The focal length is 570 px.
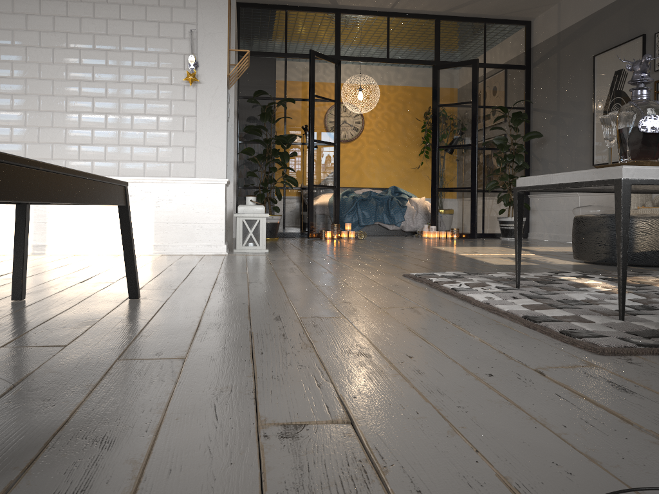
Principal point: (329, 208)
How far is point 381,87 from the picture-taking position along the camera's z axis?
1026 centimetres

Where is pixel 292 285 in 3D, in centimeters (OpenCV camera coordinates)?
(-18, 37, 271)

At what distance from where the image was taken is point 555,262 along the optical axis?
4.03 meters

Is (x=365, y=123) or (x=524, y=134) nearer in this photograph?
(x=524, y=134)

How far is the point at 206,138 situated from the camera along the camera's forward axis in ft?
14.6

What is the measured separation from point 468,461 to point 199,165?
3.88 m

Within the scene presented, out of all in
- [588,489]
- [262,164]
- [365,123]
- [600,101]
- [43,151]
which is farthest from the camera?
[365,123]

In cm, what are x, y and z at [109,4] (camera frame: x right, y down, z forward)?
(-168, -155, 433)

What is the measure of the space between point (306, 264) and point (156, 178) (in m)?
1.48

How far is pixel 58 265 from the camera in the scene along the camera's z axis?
11.5ft

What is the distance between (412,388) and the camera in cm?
114

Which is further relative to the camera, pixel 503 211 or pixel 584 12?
pixel 503 211

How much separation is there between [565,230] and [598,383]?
6218 millimetres

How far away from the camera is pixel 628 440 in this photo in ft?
2.95

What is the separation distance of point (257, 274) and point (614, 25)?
16.7 ft

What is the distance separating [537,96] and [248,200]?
473cm

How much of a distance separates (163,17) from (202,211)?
5.03ft

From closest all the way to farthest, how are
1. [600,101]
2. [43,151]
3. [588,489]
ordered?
[588,489]
[43,151]
[600,101]

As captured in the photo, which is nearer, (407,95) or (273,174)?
(273,174)

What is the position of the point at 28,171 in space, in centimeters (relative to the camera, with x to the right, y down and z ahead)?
(-63, -8, 118)

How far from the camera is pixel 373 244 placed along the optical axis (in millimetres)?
6091

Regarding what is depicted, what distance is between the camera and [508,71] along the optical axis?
781 centimetres

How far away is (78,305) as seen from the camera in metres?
2.07
